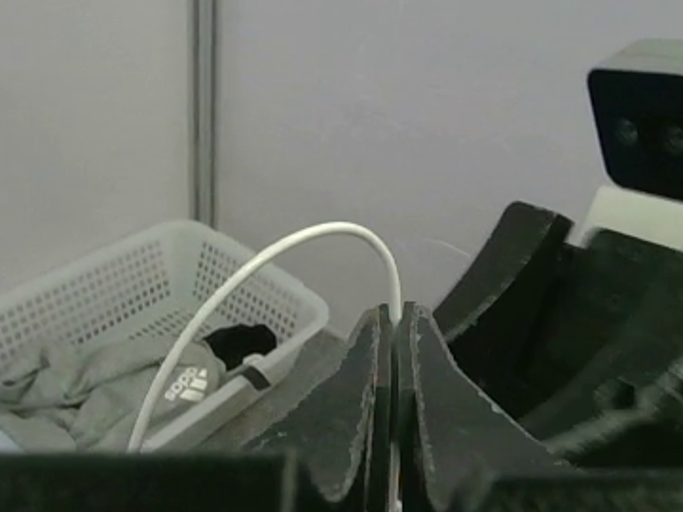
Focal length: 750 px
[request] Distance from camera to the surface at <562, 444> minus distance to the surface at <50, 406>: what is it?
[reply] That's about -23.3 in.
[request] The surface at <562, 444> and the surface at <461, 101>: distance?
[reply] They're about 25.3 in apart.
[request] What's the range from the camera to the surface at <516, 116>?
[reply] 29.1 in, roughly.
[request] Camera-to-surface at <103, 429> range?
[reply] Its depth is about 28.2 in.
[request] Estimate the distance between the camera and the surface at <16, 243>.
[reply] 31.9 in.
